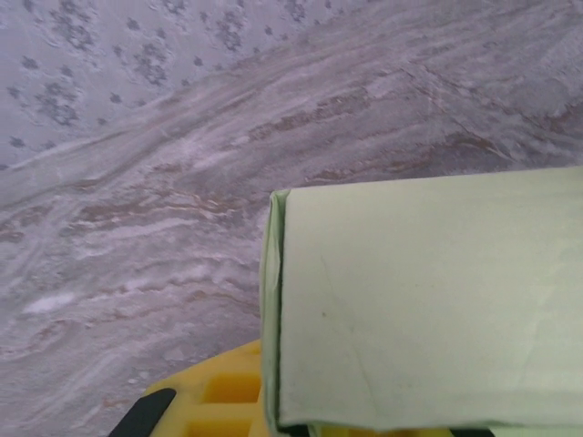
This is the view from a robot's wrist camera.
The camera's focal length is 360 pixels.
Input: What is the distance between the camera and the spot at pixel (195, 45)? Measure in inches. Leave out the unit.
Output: 18
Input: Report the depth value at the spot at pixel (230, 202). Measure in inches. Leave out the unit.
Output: 10
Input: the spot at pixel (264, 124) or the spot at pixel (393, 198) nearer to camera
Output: spot at pixel (393, 198)
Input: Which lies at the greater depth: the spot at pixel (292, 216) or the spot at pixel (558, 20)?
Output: spot at pixel (558, 20)
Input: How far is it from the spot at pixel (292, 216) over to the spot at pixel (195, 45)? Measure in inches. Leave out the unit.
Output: 19
